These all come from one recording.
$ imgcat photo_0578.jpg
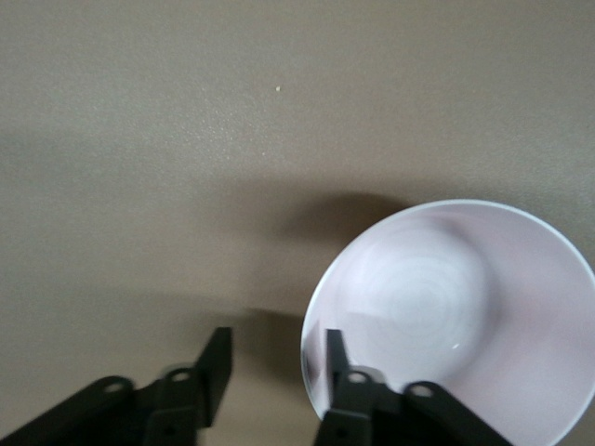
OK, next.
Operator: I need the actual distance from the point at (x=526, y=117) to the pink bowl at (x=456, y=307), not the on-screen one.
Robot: 0.098 m.
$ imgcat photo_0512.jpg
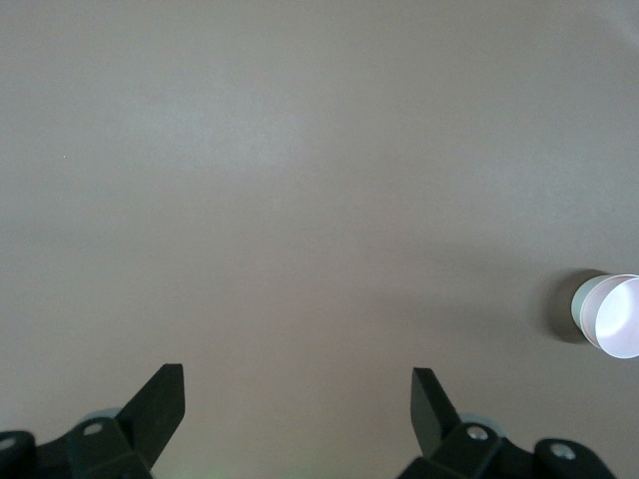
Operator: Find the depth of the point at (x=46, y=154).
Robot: 0.620 m.
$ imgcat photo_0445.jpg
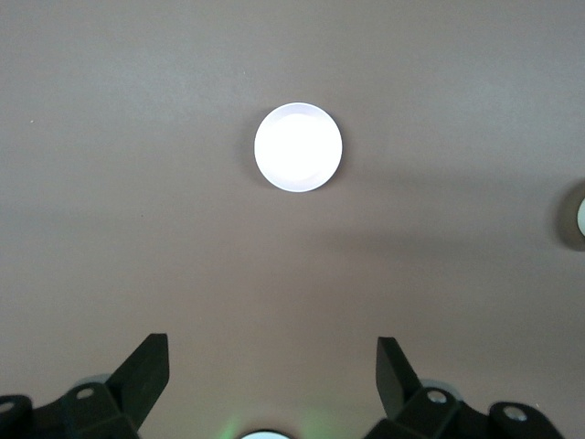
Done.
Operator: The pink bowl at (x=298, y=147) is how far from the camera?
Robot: 0.519 m.
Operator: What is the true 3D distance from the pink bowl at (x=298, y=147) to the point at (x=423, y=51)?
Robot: 0.217 m.
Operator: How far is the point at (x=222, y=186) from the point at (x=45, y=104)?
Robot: 0.285 m.
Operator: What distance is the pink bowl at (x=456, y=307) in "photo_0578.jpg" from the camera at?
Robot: 0.181 m.
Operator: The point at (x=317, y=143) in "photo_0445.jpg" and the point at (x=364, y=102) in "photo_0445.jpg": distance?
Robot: 0.088 m.
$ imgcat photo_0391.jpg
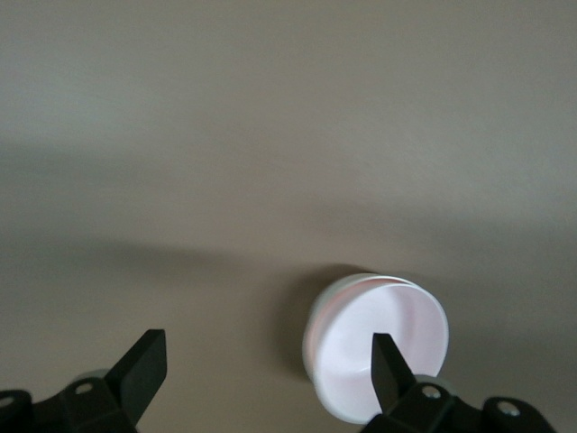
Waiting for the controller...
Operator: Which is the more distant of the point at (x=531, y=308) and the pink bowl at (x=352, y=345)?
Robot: The point at (x=531, y=308).
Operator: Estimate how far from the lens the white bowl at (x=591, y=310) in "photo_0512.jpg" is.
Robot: 0.541 m.
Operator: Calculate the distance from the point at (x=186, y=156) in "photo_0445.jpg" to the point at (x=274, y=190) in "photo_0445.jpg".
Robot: 0.143 m.
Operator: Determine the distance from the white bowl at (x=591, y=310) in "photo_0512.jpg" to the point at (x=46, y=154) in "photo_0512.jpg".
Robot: 0.863 m.
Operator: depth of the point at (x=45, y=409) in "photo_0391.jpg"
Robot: 0.104 m.
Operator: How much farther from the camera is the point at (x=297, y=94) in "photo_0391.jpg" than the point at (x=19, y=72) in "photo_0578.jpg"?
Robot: 0.122 m.
